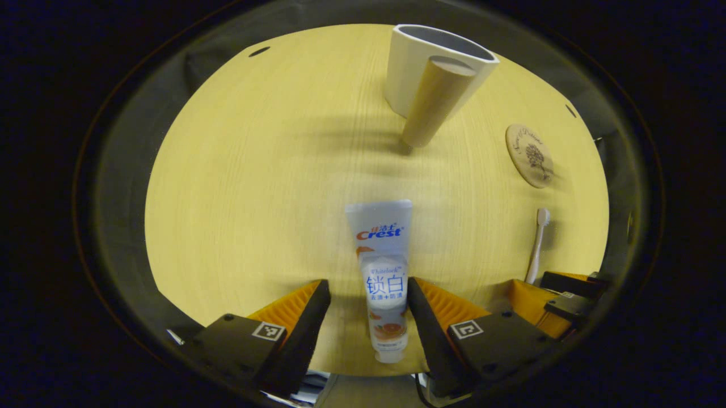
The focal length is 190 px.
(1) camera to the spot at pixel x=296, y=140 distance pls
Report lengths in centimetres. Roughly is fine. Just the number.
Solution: 13
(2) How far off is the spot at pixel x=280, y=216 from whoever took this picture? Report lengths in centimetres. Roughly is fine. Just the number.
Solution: 12
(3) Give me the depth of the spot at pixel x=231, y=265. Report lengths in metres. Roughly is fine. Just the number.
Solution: 0.12
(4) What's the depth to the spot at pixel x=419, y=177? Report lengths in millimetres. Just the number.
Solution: 126
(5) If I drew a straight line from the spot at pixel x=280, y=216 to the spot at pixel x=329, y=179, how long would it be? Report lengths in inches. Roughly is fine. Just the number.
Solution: 2
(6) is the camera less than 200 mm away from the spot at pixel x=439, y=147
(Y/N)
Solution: Y
